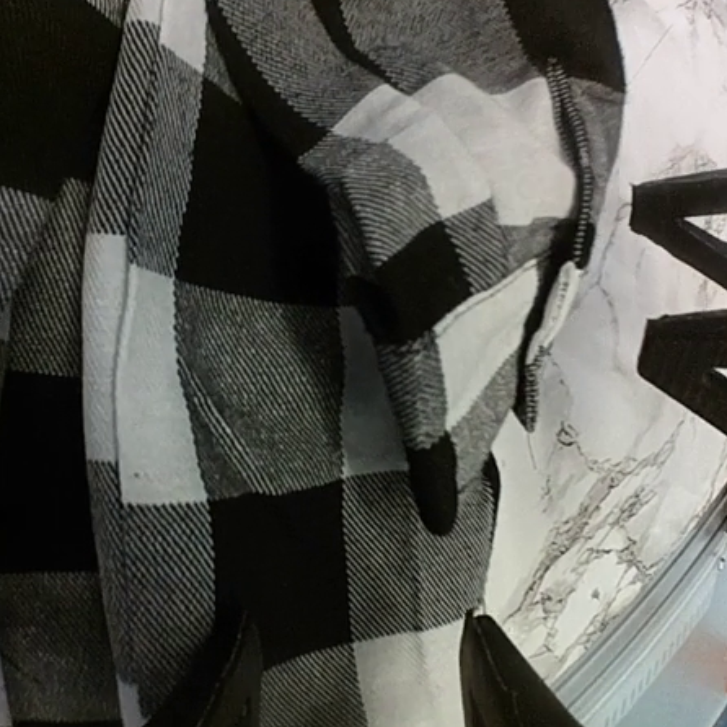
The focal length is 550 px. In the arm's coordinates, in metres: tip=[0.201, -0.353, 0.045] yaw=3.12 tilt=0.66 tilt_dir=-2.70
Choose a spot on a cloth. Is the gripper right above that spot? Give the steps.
Cloth: at (206, 245)
Where the gripper would land: (315, 604)
Error right in the image ≈ -0.016 m
Error up in the image ≈ 0.073 m
Image right, in the arm's axes = (cos(yaw), sin(yaw)) = (cos(3.12), sin(3.12)) = (-1.000, 0.022)
Image up, in the arm's axes = (-sin(yaw), cos(yaw)) = (-0.022, -1.000)
Move = error right × image right + error up × image up = -0.016 × (-1.000, 0.022) + 0.073 × (-0.022, -1.000) = (0.014, -0.073) m
Target = tip + move = (0.201, -0.353) + (0.014, -0.073) = (0.215, -0.426) m
Distance to move = √(0.014² + (-0.073)²) = 0.074 m
Lined up (within 0.02 m)? 0.074 ≥ 0.02, so no
